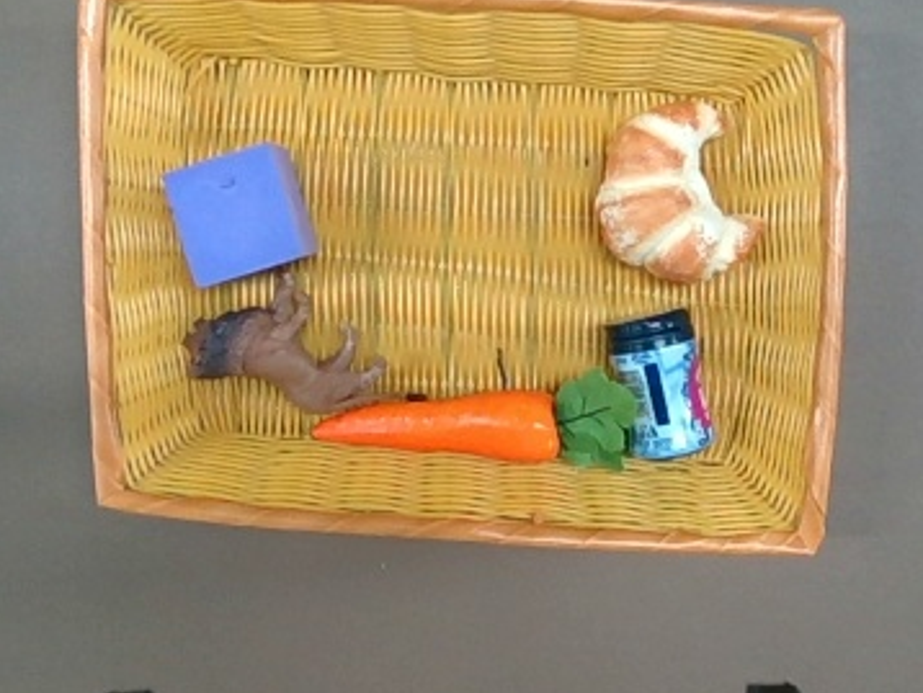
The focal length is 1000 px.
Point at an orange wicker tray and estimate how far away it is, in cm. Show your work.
Location: (444, 117)
Endpoints: (85, 244), (842, 283)
Span in the image = √((842 - 85)² + (283 - 244)²) = 758 px
Real span ≈ 39.4 cm
Distance from the camera = focal length · real span / span in the image = 1000 · 39.4 / 758 = 52.0 cm
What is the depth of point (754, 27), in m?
0.511
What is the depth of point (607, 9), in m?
0.505
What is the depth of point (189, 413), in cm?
57.8
